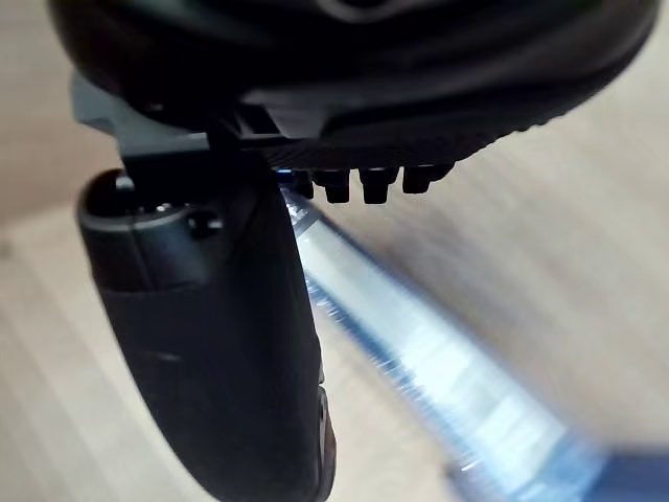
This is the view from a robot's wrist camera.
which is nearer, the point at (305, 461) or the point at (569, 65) The closer one is the point at (569, 65).
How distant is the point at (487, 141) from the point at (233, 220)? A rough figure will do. Straight line: 5 centimetres.
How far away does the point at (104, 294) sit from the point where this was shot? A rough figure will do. Around 5 centimetres.
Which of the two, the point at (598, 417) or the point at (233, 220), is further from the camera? The point at (598, 417), I'd say.
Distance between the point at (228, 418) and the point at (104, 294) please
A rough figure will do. roughly 3 centimetres
